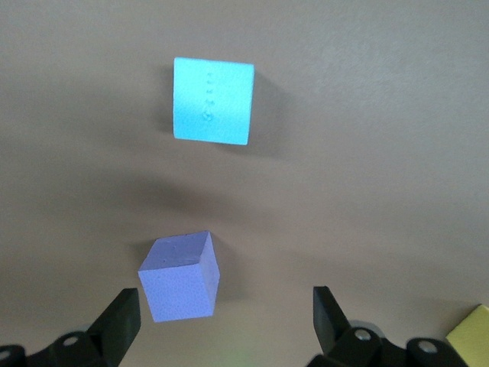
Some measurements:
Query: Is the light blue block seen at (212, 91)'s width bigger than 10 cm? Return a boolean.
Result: false
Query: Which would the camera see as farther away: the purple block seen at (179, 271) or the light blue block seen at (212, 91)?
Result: the purple block
